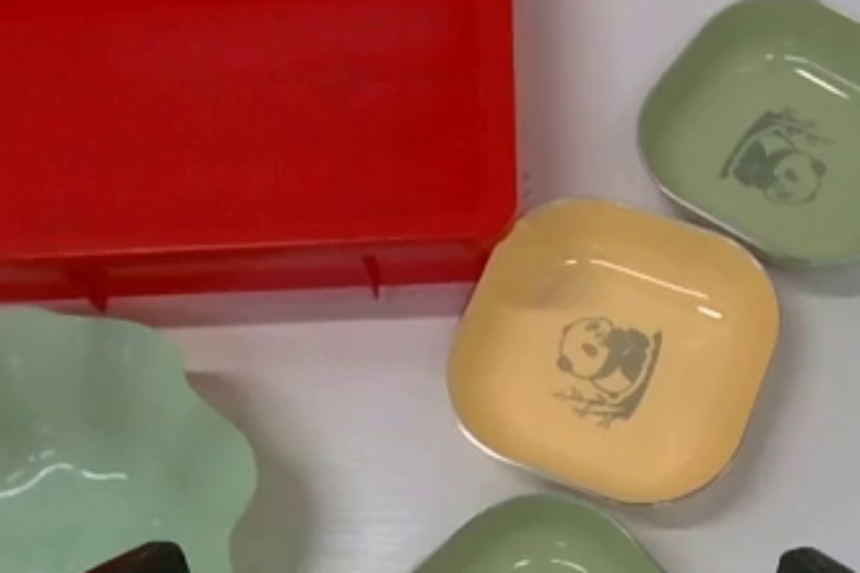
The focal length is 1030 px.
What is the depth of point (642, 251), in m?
0.51
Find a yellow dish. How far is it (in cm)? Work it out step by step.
Pixel: (616, 334)
Edges: (469, 299), (754, 398)
Apparent size = √((754 − 469)² + (398 − 299)²) = 302 px
Actual size ≈ 14.4 cm
Distance = focal length × actual size ÷ apparent size = 1030 × 14.4 ÷ 302 = 49.1 cm
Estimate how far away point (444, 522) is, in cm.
49.0
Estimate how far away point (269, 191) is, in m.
0.55
